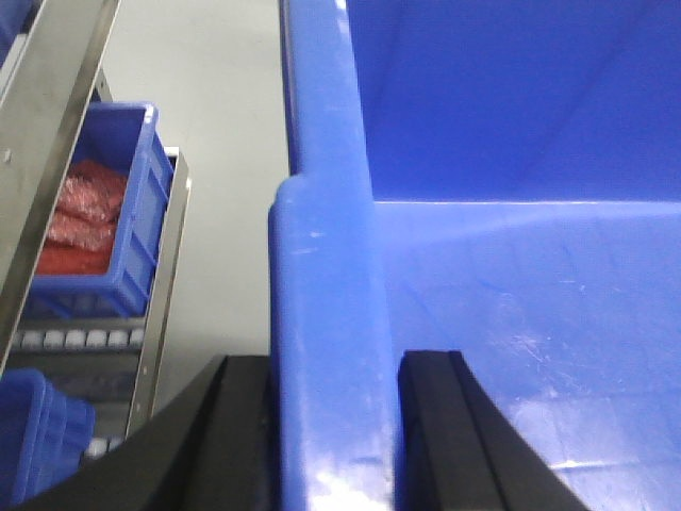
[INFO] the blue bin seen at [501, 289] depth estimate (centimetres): 29.7
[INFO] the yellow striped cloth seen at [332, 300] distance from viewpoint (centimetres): Not in view.
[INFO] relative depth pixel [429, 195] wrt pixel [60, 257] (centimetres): -56.9
